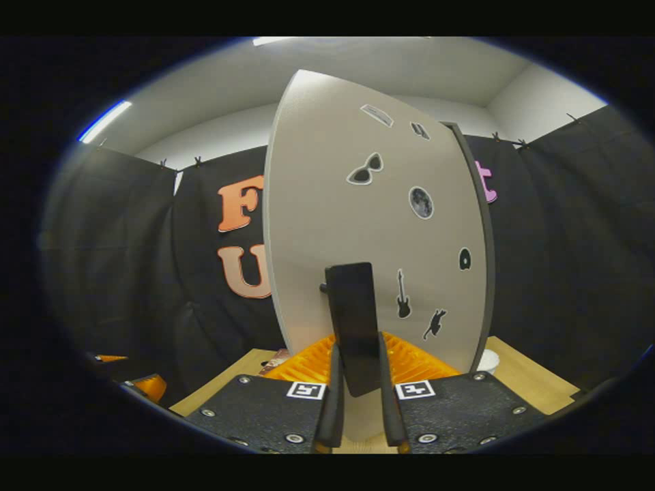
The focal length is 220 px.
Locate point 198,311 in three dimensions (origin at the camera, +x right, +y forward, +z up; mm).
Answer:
(-678, 928, -368)

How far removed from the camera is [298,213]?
0.499 feet

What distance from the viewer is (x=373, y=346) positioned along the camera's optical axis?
13.7 cm

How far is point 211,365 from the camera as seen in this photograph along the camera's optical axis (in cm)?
93.3

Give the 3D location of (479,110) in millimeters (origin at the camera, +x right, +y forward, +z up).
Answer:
(1655, 1561, 1824)

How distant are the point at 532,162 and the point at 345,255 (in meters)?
1.38

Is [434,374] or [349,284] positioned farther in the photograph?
[349,284]

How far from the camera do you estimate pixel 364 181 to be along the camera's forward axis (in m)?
0.19

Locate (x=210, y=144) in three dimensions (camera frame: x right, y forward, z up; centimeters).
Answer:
(-119.7, 171.1, 111.2)

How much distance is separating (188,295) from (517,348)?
5.705 feet

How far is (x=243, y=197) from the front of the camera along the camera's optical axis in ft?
3.30

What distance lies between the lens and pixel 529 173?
0.75m

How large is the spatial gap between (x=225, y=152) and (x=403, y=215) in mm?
2093

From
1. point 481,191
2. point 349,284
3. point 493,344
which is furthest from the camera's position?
point 493,344

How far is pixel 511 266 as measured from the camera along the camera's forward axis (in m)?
0.75

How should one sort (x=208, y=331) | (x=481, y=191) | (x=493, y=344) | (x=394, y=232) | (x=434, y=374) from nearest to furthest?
(x=434, y=374), (x=394, y=232), (x=481, y=191), (x=493, y=344), (x=208, y=331)

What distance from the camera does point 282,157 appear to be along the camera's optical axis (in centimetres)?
15.0

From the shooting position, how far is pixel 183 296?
0.93 meters

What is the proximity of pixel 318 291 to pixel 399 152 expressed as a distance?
7.68 inches

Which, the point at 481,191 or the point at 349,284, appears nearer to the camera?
the point at 349,284

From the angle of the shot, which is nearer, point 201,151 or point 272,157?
point 272,157

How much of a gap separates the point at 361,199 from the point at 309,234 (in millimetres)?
63

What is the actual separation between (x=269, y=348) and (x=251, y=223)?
0.72m
